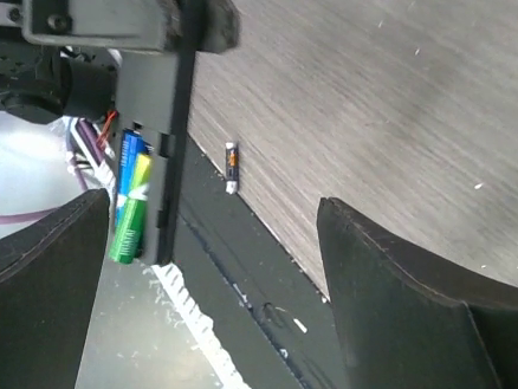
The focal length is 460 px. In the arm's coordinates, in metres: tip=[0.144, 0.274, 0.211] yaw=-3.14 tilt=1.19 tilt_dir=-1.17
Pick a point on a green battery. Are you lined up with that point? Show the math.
Green battery: at (128, 235)
Where the gripper would land if it went straight down: (429, 211)
Error right in the image ≈ -0.043 m
Error up in the image ≈ -0.012 m
Image right, in the arm's axes = (cos(yaw), sin(yaw)) = (cos(-3.14), sin(-3.14)) = (-1.000, -0.002)
Image up, in the arm's axes = (-sin(yaw), cos(yaw)) = (0.002, -1.000)
Move = error right · image right + error up · image up = -0.043 · (-1.000, -0.002) + (-0.012) · (0.002, -1.000) = (0.043, 0.012) m
Goal = tip + move = (0.144, 0.274) + (0.043, 0.012) = (0.187, 0.286) m
Length of the move = √(0.043² + 0.012²) = 0.045 m
Lined up (within 0.02 m)? 0.045 ≥ 0.02, so no
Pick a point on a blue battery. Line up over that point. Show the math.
Blue battery: at (133, 143)
Where the gripper would land if it went straight down: (429, 211)
Error right in the image ≈ -0.039 m
Error up in the image ≈ 0.023 m
Image right, in the arm's axes = (cos(yaw), sin(yaw)) = (cos(-3.14), sin(-3.14)) = (-1.000, -0.002)
Image up, in the arm's axes = (-sin(yaw), cos(yaw)) = (0.002, -1.000)
Move = error right · image right + error up · image up = -0.039 · (-1.000, -0.002) + 0.023 · (0.002, -1.000) = (0.039, -0.023) m
Goal = tip + move = (0.144, 0.274) + (0.039, -0.023) = (0.183, 0.251) m
Length of the move = √(0.039² + (-0.023)²) = 0.045 m
Lined up before moving (within 0.02 m)? 0.045 ≥ 0.02, so no
